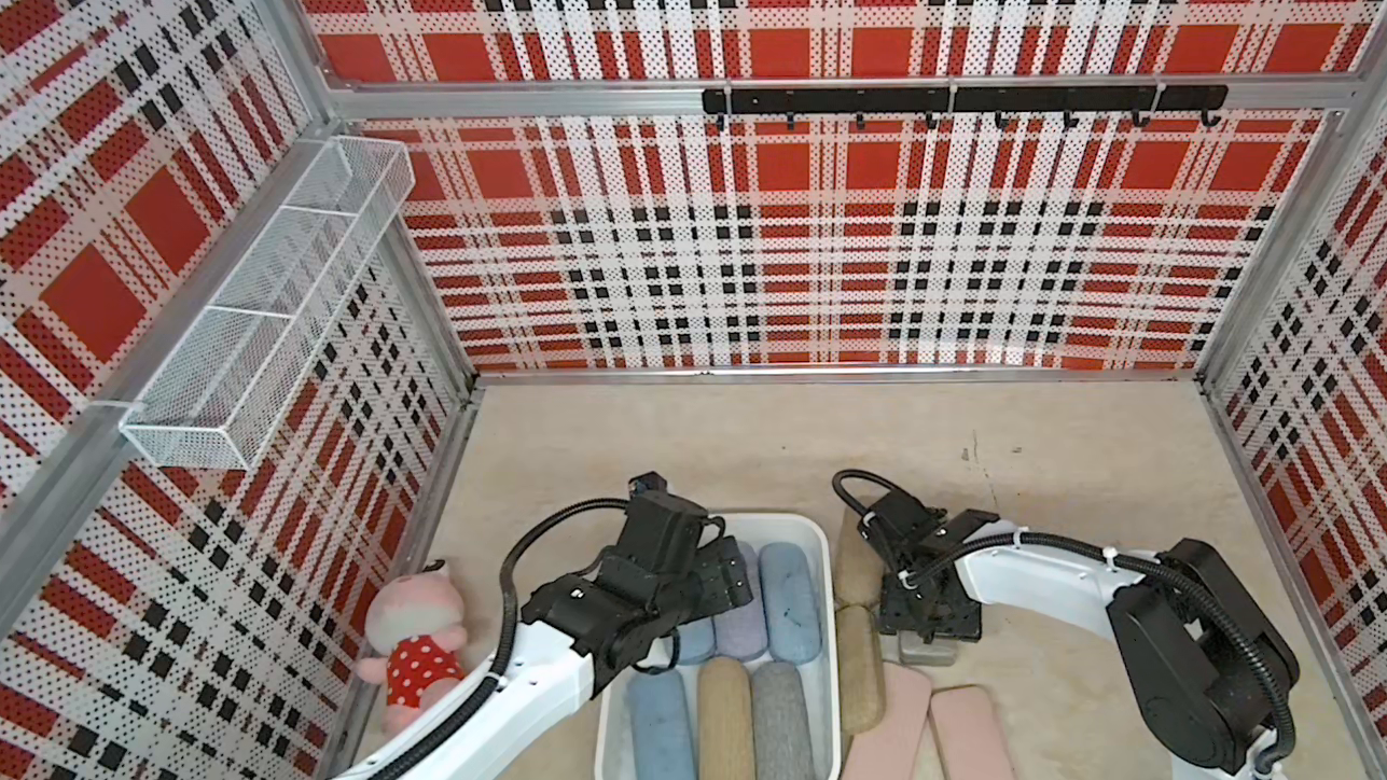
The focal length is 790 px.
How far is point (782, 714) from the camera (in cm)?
85.4
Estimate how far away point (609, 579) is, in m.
0.631
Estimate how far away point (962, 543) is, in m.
0.690
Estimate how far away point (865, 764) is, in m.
0.831
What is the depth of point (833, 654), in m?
0.865
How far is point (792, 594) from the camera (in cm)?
95.9
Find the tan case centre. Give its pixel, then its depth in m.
(725, 733), 0.844 m
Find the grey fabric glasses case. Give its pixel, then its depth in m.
(784, 771), 0.818 m
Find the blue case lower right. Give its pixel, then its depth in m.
(660, 726), 0.855 m
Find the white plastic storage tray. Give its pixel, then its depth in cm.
(820, 533), 96.5 cm
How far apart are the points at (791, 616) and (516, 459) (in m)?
0.483
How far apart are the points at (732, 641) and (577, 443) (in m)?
0.423
